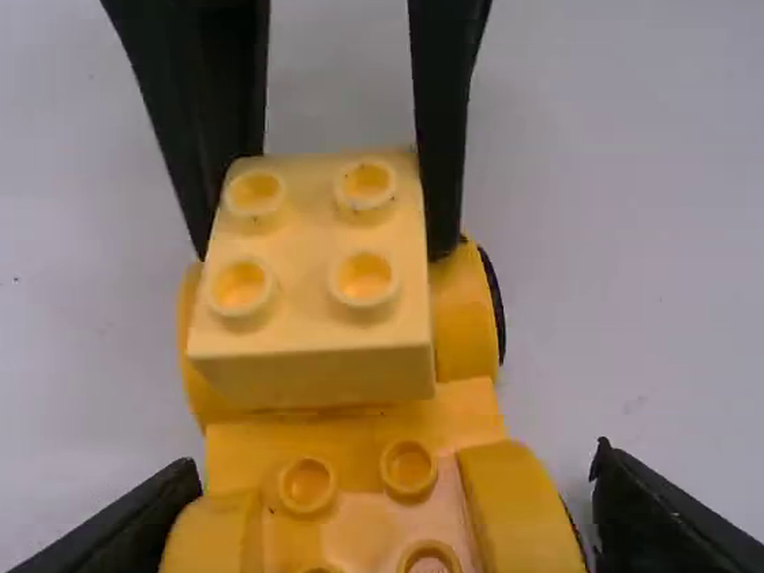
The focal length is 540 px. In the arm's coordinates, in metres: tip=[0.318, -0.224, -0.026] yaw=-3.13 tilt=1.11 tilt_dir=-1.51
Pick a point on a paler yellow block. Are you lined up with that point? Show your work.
Paler yellow block: pixel (315, 284)
Going straight down, the gripper lands at: (397, 482)
Error right in the image: about -0.007 m
Error up in the image: about 0.015 m
Image right, in the arm's axes = (cos(yaw), sin(yaw)) = (cos(-3.13), sin(-3.13)) = (-1.000, -0.012)
Image up, in the arm's axes = (-sin(yaw), cos(yaw)) = (0.012, -1.000)
Move = error right * image right + error up * image up = -0.007 * (-1.000, -0.012) + 0.015 * (0.012, -1.000) = (0.007, -0.015) m
New position = tip + move = (0.318, -0.224) + (0.007, -0.015) = (0.325, -0.239) m
Length of the move = sqrt(0.007^2 + (-0.015)^2) = 0.017 m
Lined up (within 0.02 m)? 0.017 < 0.02, so yes
